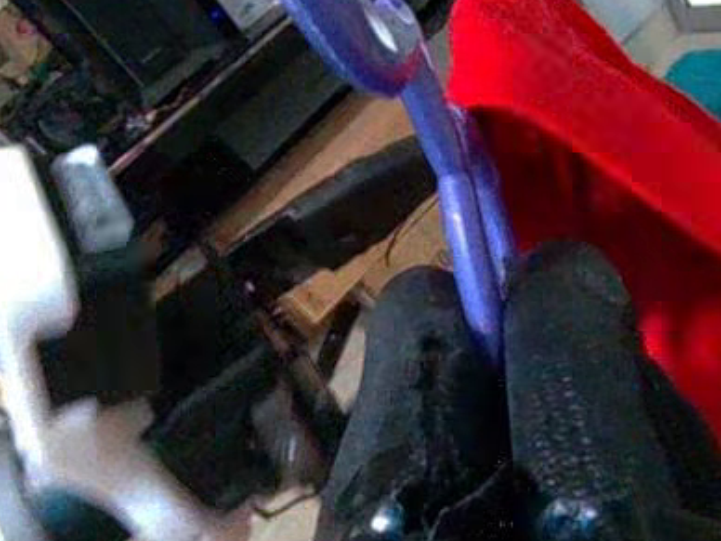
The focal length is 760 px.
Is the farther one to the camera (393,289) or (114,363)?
(114,363)

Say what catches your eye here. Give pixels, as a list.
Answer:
- hanger (458,179)

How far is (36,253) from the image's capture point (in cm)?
14.9

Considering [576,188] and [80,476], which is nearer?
[576,188]

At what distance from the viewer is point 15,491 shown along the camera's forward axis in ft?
0.633

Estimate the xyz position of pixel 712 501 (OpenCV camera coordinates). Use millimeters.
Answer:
(29, 19, 59)

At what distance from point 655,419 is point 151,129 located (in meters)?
1.124

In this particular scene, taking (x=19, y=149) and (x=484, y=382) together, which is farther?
(x=19, y=149)

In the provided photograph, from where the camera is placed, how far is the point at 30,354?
154 millimetres

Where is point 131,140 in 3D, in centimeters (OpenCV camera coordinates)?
(-32.6, -18.9, 112.6)

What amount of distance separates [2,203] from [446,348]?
0.364 ft

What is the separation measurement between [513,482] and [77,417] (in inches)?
5.35

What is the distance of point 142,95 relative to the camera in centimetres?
115.3

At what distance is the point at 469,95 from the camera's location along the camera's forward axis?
9.7 cm

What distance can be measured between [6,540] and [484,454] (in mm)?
166

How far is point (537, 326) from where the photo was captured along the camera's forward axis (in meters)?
0.072

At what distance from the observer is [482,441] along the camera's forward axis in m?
0.067

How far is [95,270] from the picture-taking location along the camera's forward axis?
152 mm
